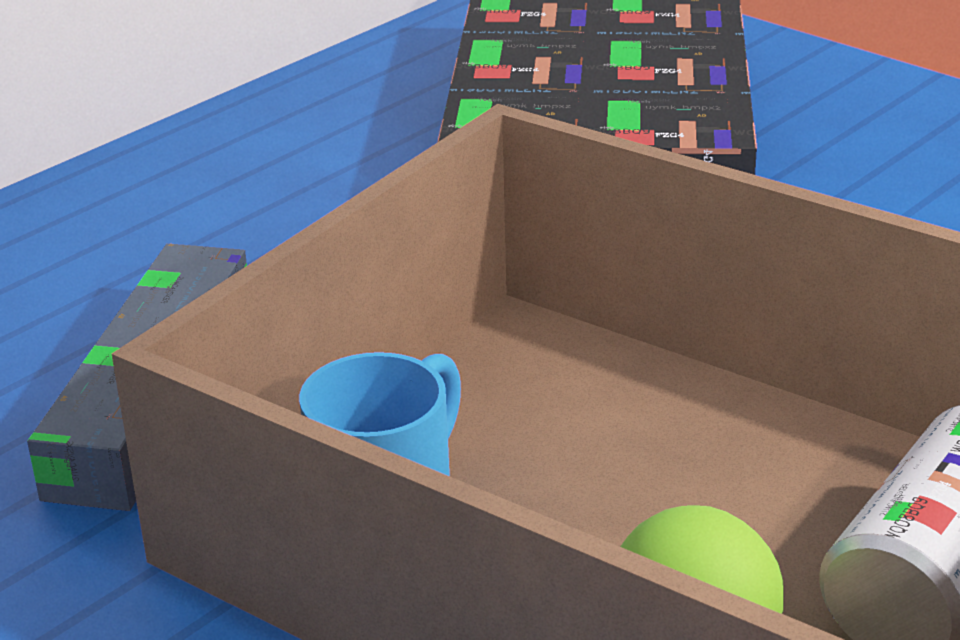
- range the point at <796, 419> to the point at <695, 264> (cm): 10
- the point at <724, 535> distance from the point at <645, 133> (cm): 41
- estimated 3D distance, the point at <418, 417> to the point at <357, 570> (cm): 12
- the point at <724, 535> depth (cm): 72
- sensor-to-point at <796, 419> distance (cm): 91
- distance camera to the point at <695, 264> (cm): 93
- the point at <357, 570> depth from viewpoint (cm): 74
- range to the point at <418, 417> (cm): 84
